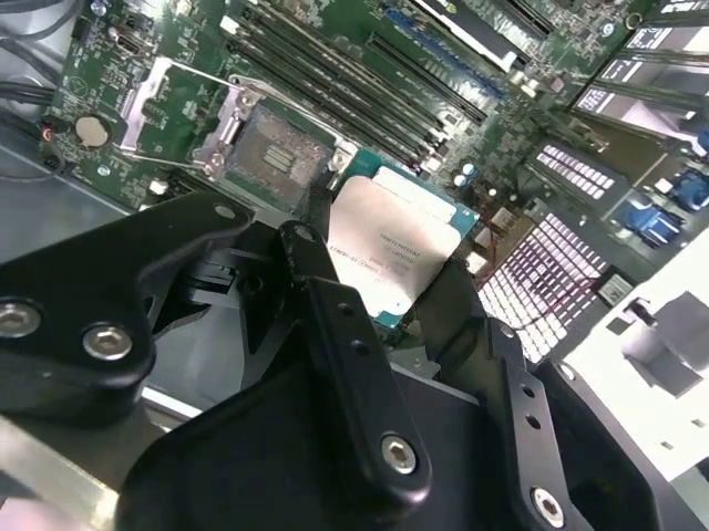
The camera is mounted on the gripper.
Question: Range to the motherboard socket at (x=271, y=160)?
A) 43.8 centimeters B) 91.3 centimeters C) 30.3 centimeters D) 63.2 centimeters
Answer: C) 30.3 centimeters

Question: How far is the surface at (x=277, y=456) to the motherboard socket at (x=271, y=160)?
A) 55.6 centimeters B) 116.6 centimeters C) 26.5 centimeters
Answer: C) 26.5 centimeters

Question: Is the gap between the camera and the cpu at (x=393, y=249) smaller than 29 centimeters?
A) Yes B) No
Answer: A) Yes

